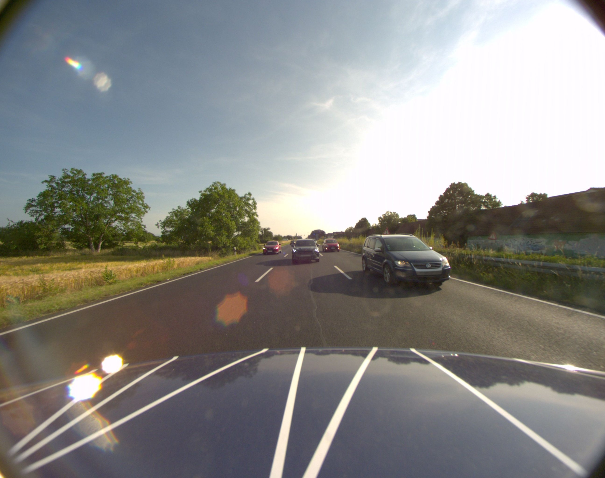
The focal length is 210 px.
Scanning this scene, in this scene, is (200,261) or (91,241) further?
(91,241)

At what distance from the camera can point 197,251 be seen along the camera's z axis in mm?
28401

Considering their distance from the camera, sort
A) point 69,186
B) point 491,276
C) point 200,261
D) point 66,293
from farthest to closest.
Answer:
point 69,186
point 200,261
point 66,293
point 491,276

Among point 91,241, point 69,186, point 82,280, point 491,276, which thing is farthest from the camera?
point 91,241

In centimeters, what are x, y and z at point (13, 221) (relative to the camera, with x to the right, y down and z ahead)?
(-3616, -251, 2647)

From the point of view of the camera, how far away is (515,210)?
1126 inches

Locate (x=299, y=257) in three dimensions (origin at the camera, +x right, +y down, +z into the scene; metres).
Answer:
(-0.26, 1.02, 13.61)

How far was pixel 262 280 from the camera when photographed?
9.00 metres

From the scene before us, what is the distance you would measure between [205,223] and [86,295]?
56.1 ft

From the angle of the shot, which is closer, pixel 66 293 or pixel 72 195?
pixel 66 293

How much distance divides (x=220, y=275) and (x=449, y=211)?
125ft

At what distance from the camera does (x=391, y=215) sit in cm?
6457

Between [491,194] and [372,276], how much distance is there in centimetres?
4080

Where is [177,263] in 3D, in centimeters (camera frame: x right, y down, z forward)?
(-908, 156, 1524)

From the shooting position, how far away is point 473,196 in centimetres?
3435

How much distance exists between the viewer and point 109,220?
2833cm

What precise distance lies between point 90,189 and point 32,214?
723 centimetres

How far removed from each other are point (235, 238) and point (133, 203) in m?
14.5

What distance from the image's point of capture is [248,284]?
827cm

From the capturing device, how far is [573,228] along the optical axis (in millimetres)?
20457

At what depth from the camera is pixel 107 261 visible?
810 inches

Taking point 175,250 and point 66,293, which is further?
point 175,250

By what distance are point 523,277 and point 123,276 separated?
16.3m
